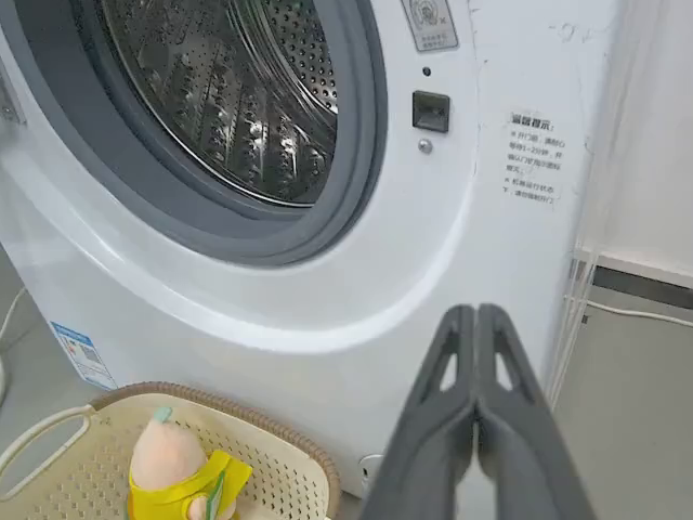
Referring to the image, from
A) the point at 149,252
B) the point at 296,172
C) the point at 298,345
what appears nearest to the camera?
the point at 298,345

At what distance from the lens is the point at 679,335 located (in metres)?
0.76

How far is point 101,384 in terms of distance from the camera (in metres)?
0.77

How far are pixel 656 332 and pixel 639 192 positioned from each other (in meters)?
0.23

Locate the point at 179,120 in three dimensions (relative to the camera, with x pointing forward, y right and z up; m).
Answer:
(0.597, -0.167, 0.141)

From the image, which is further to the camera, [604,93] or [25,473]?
[25,473]

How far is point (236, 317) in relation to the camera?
21.23 inches

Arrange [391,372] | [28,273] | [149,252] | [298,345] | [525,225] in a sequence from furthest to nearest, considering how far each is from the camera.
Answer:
[28,273] > [149,252] > [298,345] > [391,372] > [525,225]

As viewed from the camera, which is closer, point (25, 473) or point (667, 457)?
point (667, 457)

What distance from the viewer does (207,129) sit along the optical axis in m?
0.62

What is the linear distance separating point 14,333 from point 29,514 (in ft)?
1.55

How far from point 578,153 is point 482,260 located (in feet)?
0.30

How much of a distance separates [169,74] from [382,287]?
348 mm

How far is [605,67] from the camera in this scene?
0.755ft

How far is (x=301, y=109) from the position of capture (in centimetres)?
62.8

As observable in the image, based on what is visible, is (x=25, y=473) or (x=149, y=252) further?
(x=25, y=473)

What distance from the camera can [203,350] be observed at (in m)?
0.57

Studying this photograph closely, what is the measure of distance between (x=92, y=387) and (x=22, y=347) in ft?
0.58

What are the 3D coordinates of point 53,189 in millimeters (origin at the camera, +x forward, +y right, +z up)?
(582, -278, 67)

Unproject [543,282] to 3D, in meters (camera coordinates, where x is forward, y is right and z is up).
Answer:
(0.307, 0.118, -0.013)

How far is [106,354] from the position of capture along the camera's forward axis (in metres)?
0.70

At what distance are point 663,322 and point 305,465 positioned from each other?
62.1 centimetres

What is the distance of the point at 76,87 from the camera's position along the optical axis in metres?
0.52
